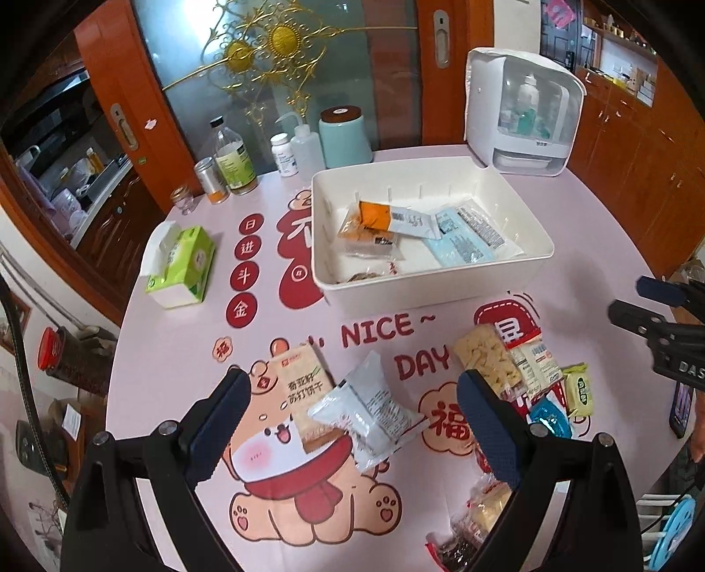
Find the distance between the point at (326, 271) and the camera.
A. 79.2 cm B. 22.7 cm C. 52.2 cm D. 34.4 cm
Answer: D
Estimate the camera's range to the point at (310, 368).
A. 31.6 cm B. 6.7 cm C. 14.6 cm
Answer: A
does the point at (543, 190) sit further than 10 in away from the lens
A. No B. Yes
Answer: B
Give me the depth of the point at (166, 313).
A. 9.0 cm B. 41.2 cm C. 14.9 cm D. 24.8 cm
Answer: B
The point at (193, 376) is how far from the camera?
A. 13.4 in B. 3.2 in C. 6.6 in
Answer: A
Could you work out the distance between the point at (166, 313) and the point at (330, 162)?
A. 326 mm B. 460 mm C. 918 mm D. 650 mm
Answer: B
